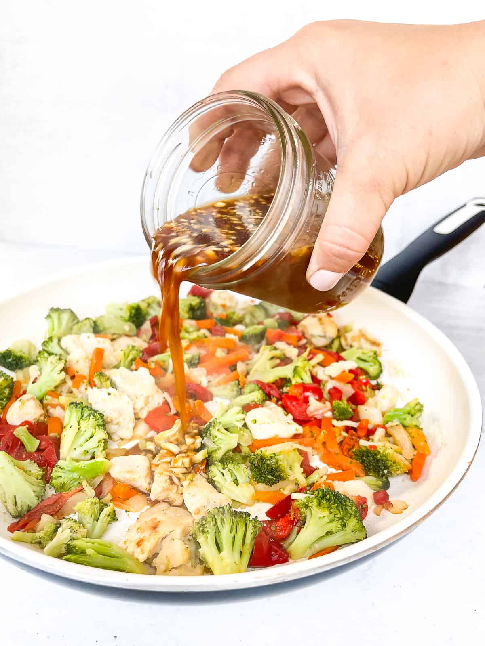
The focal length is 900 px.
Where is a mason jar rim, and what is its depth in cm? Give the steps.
Location: (284, 189)
Endpoints: (229, 280), (262, 96)
Apparent span = √((262 − 229)² + (280 − 96)²) = 187 px
True span ≈ 8.4 cm
Depth = focal length × true span / apparent span = 900 × 8.4 / 187 = 40.4 cm
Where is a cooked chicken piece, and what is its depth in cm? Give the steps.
Location: (155, 529)
Endpoints: (125, 549), (186, 510)
Apparent span = √((186 − 125)² + (549 − 510)²) = 72 px
True span ≈ 3.4 cm
Depth = focal length × true span / apparent span = 900 × 3.4 / 72 = 42.5 cm
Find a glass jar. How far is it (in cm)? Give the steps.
Location: (251, 166)
Endpoints: (184, 114), (341, 304)
Apparent span = √((341 − 184)² + (304 − 114)²) = 246 px
True span ≈ 12.3 cm
Depth = focal length × true span / apparent span = 900 × 12.3 / 246 = 45.0 cm
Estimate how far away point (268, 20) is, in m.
0.59
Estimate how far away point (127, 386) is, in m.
0.51
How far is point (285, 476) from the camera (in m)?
0.46
